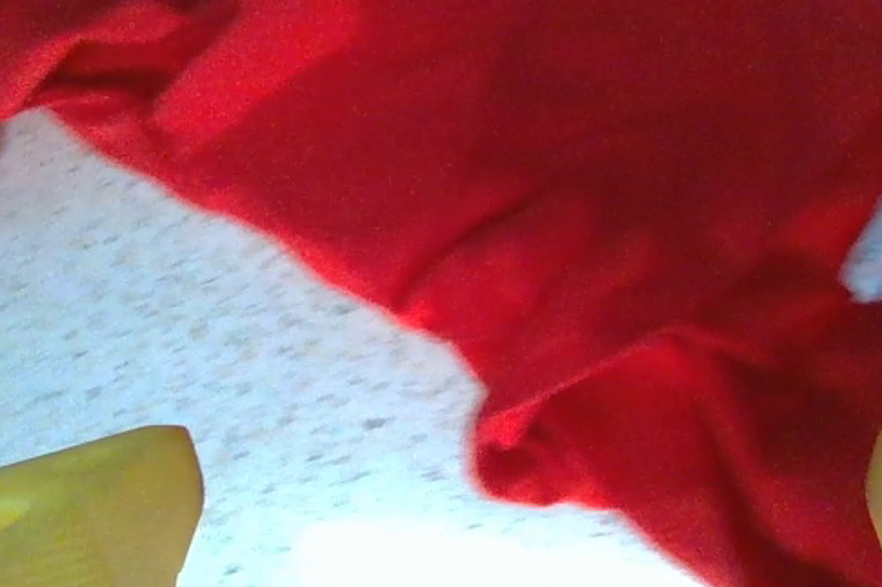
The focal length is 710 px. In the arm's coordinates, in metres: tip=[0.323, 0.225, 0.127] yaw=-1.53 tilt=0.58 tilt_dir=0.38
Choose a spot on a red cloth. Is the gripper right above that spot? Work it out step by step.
Red cloth: at (570, 49)
Spot straight below the gripper: (598, 373)
Error right in the picture ~ -0.010 m
Error up in the picture ~ 0.085 m
Picture right, in the arm's axes = (cos(yaw), sin(yaw)) = (cos(-1.53), sin(-1.53)) = (0.041, -0.999)
Picture up, in the arm's axes = (-sin(yaw), cos(yaw)) = (0.999, 0.041)
Move = error right * picture right + error up * picture up = -0.010 * (0.041, -0.999) + 0.085 * (0.999, 0.041) = (0.085, 0.013) m
New position = tip + move = (0.323, 0.225) + (0.085, 0.013) = (0.408, 0.238) m
Distance to move = sqrt(0.085**2 + 0.013**2) = 0.086 m
Lined up (within 0.02 m)? 0.086 >= 0.02, so no
